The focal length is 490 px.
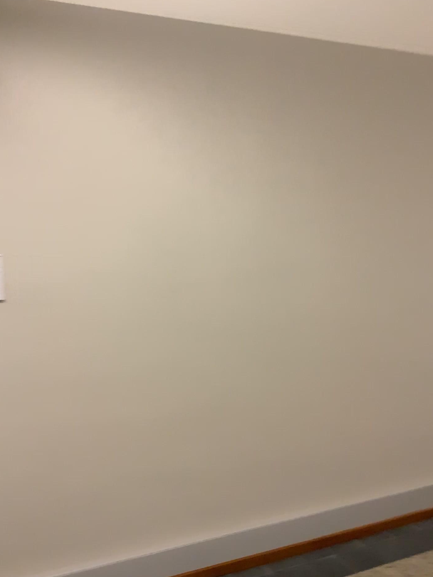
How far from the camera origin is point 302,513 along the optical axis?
9.46 ft

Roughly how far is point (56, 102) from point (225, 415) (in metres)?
1.86

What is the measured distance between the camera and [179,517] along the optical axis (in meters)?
2.63

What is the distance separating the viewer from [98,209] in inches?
98.4

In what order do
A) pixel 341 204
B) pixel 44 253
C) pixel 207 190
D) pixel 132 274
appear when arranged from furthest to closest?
pixel 341 204, pixel 207 190, pixel 132 274, pixel 44 253

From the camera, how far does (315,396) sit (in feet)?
9.67

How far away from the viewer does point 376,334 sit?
10.3 feet

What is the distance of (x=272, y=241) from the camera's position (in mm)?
2856

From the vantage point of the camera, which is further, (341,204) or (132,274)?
(341,204)

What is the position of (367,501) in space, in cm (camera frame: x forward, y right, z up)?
(303, 92, -130)

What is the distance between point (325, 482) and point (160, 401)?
1.16 meters

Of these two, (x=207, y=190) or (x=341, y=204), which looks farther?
(x=341, y=204)

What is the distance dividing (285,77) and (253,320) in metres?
1.46

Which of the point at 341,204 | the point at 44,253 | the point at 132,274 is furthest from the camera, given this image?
the point at 341,204

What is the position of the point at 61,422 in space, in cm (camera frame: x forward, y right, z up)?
(242, -76, -66)

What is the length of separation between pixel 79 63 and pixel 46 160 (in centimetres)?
54

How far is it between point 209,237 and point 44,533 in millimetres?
1695

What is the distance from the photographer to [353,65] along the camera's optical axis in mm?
3100

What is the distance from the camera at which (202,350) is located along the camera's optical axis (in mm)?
2693

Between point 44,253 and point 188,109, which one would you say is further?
point 188,109

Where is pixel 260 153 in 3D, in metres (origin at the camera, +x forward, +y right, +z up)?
(2.84, 0.25, 0.78)

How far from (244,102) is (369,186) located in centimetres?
97

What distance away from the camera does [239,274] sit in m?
2.78
